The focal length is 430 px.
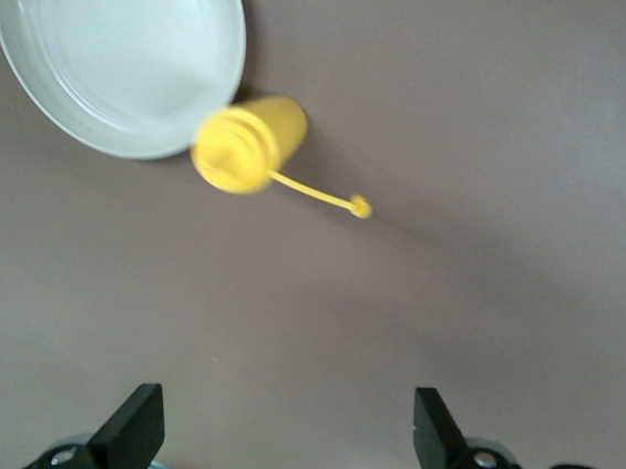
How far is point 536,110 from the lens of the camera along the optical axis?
345mm

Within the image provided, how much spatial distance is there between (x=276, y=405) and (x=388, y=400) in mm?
128

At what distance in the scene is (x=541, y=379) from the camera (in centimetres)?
44.1

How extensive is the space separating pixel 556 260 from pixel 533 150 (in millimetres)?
108

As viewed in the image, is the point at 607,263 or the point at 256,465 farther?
the point at 256,465

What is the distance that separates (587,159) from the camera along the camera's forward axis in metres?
0.355

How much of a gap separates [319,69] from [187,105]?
0.380 ft

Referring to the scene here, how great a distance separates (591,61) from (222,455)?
566mm

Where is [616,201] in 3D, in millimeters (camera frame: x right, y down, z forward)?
(264, -28, 365)

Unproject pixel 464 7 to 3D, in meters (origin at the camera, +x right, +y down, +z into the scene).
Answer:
(0.115, -0.173, 0.324)

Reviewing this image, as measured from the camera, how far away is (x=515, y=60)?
0.333m

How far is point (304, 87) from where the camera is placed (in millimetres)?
357

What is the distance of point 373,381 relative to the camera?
463 mm

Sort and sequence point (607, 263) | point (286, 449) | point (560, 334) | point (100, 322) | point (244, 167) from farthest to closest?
1. point (286, 449)
2. point (100, 322)
3. point (560, 334)
4. point (607, 263)
5. point (244, 167)

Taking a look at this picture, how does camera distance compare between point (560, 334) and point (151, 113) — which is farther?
point (560, 334)

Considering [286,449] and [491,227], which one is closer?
[491,227]

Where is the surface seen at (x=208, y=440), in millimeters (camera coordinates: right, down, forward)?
(-128, 255, 525)

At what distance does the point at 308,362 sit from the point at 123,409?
348 millimetres

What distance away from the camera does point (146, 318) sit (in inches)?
18.26

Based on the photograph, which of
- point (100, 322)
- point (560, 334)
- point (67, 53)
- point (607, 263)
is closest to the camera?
point (67, 53)

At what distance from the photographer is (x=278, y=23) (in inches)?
13.45

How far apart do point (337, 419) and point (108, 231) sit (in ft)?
1.061

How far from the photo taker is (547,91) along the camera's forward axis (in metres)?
0.339
